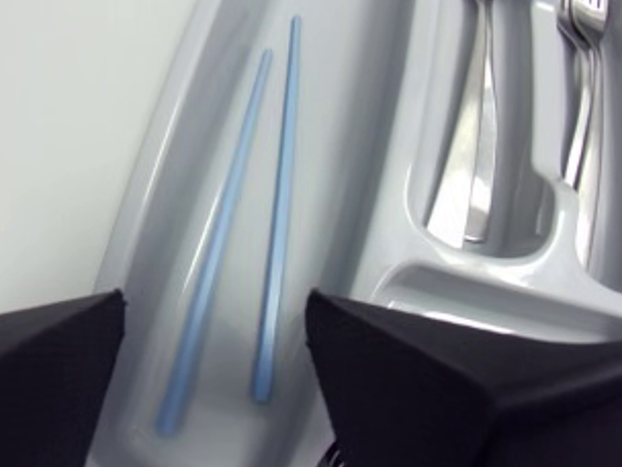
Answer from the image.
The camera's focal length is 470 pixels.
Give me the range from the camera to pixel (172,287).
A) 18 cm B) 30 cm

A)

In this picture, how far from the camera is the fork at pixel (582,64)?
A) 11 cm B) 21 cm C) 6 cm

B)

Say which is more distant from the camera: pixel (481,119) or pixel (131,328).
A) pixel (131,328) B) pixel (481,119)

B)

If you measured straight from pixel (481,119) to the fork at pixel (582,64) with a ruler, what would you get?
A) 6 cm B) 11 cm C) 4 cm D) 8 cm

D)

Find the distance between pixel (246,310) and the camera.
A) 19 cm B) 37 cm

A)

Distance between pixel (172,287) and pixel (246,310) please
A) 3 cm B) 5 cm C) 9 cm D) 14 cm

A)

Work out how far pixel (52,168) is from the camera's viewpoint.
A) 87 cm B) 33 cm C) 20 cm D) 53 cm

C)

How far away from the viewer does pixel (463,220) sit?
A) 12 cm B) 8 cm C) 19 cm D) 5 cm

C)

